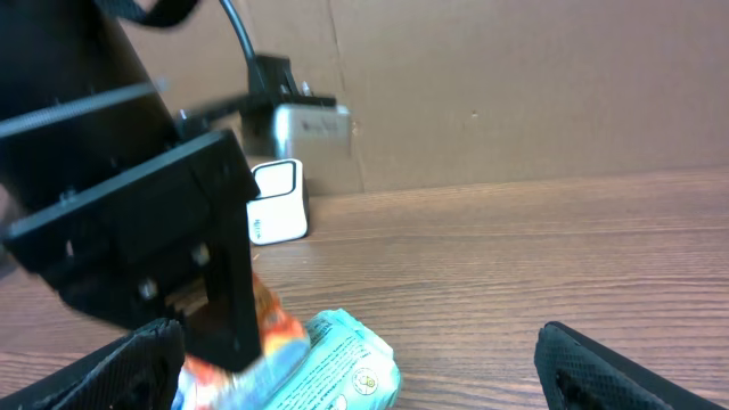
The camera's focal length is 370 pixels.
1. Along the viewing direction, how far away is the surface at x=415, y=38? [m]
~0.526 m
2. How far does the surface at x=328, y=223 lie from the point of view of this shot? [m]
~0.569 m
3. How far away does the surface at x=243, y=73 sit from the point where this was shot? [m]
~0.612 m
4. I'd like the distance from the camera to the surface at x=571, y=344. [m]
~0.080 m
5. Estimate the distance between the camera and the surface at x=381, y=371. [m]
~0.179 m
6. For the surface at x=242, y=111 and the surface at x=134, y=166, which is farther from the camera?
the surface at x=242, y=111
